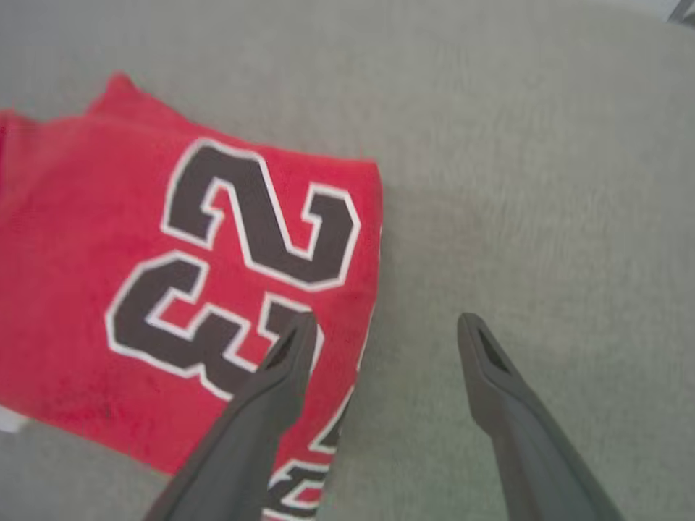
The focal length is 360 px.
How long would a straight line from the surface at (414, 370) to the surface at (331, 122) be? 142 mm
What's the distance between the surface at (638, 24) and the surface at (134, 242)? 359 mm
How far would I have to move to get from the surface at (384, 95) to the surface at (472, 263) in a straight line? 113 mm
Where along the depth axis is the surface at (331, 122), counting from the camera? 205 mm
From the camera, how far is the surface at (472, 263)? 176 mm
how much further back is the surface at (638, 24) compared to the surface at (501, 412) 164 mm
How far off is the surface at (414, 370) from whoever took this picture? 164 mm
